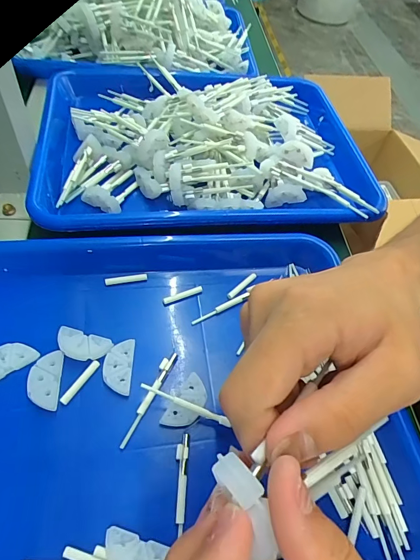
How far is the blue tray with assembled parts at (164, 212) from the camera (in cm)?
38.7
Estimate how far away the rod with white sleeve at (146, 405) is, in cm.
24.2
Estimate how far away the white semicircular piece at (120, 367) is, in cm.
25.1
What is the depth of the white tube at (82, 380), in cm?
24.4
